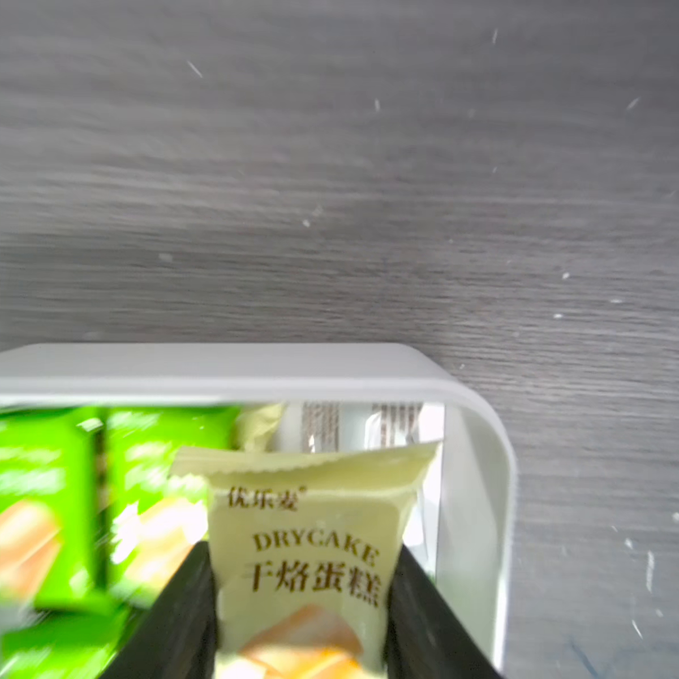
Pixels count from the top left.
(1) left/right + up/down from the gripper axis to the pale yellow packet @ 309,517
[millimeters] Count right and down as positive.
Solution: (-1, -30)
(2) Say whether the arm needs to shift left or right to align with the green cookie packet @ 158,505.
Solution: left
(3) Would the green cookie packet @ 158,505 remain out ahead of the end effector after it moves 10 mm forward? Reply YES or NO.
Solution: YES.
